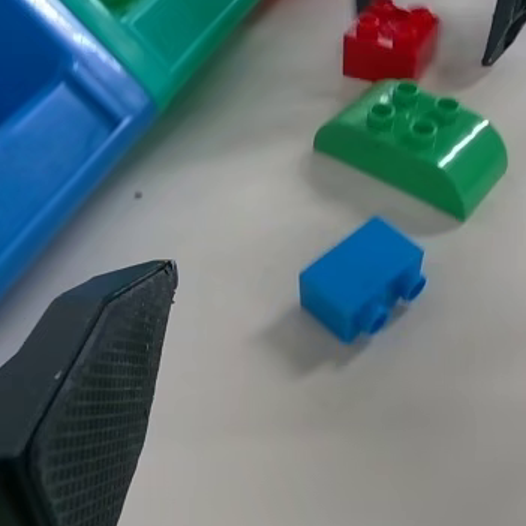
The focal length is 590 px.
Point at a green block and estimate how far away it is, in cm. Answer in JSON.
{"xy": [414, 140], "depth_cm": 19.3}
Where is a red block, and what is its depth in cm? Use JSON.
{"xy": [390, 42], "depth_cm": 23.8}
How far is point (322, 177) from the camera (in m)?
0.209
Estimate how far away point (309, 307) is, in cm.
16.8
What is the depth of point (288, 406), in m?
0.150
